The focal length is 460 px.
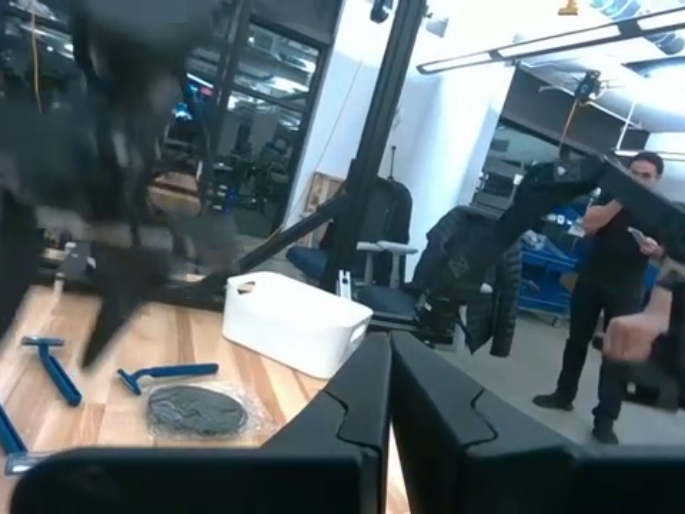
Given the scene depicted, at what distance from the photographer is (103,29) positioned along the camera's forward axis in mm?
218

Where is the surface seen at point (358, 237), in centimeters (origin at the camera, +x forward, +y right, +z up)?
(80.7, 2.9, 3.3)

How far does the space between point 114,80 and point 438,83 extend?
4572 mm

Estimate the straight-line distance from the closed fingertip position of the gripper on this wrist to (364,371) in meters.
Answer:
0.029

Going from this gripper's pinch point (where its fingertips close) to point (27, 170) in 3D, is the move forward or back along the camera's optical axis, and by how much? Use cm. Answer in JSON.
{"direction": "forward", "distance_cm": 11.8}

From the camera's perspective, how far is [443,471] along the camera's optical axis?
2.59 inches

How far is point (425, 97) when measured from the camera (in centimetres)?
444.9

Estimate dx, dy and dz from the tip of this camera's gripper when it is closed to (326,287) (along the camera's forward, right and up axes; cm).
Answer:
(71.2, -4.0, -3.4)

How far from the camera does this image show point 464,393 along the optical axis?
7.2cm

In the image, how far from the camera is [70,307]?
0.618 meters

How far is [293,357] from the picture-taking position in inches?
24.63

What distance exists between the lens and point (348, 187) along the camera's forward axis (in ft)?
2.581

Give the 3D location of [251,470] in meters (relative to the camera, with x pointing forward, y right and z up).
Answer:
(0.035, -0.007, -0.016)

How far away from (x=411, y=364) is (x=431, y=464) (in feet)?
0.061

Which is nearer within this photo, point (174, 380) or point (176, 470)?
point (176, 470)

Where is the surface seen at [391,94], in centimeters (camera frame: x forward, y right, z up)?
(75.7, 8.1, 26.5)

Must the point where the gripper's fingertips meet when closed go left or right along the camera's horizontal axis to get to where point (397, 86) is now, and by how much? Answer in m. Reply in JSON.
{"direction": "right", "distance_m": 0.079}

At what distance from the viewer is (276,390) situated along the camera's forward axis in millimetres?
558

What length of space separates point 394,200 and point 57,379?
2409 millimetres

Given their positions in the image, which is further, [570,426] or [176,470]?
[570,426]

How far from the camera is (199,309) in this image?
0.744 meters

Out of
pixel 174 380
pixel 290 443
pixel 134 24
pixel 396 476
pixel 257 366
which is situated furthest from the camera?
pixel 257 366

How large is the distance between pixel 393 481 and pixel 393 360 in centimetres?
41.2

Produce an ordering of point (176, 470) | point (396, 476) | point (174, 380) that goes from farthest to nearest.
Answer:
point (174, 380) → point (396, 476) → point (176, 470)

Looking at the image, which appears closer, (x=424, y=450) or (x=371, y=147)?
(x=424, y=450)
